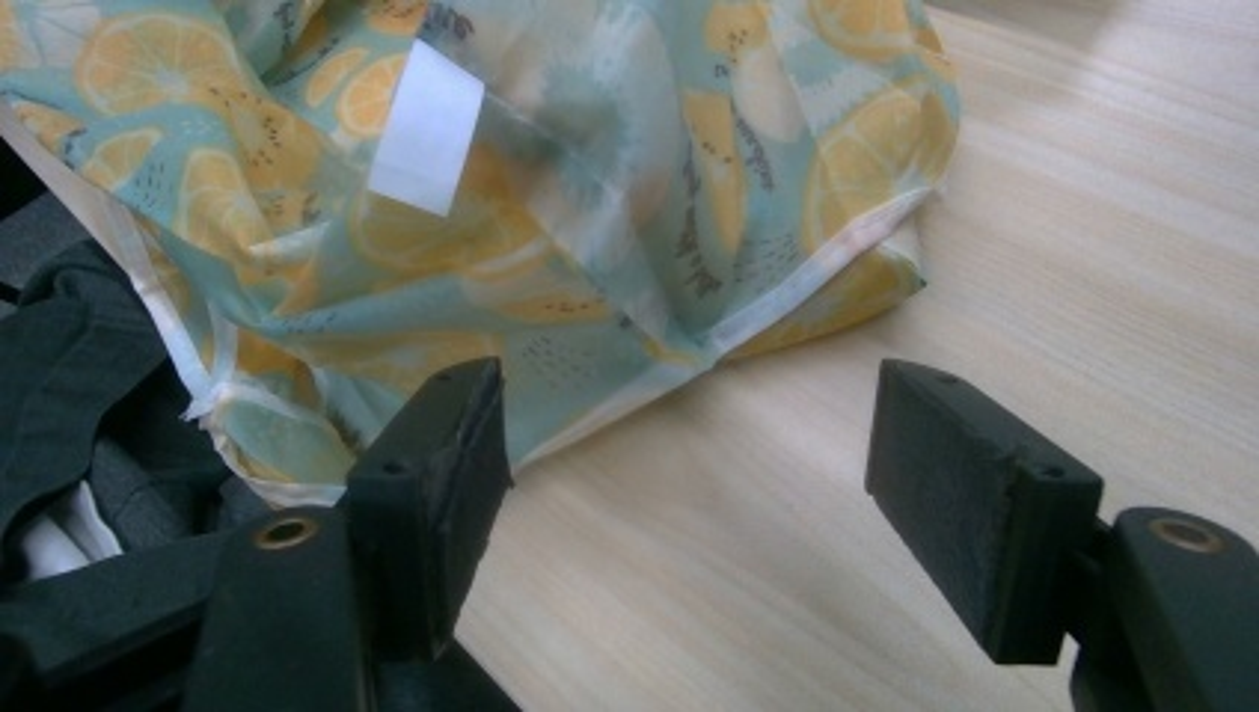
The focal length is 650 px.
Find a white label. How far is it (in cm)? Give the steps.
Location: (426, 140)
Edge pixels: (391, 115), (470, 141)
Size in pixels = sqrt((470 - 391)**2 + (141 - 115)**2) = 83 px
Actual size ~ 1.1 cm
Distance from the camera = focal length * actual size / size in pixels = 650 * 1.1 / 83 = 8.6 cm
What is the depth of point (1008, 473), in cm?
6.8
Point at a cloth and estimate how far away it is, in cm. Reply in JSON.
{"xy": [714, 134], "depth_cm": 16.0}
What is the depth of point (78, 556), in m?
0.233
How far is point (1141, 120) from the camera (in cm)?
18.4
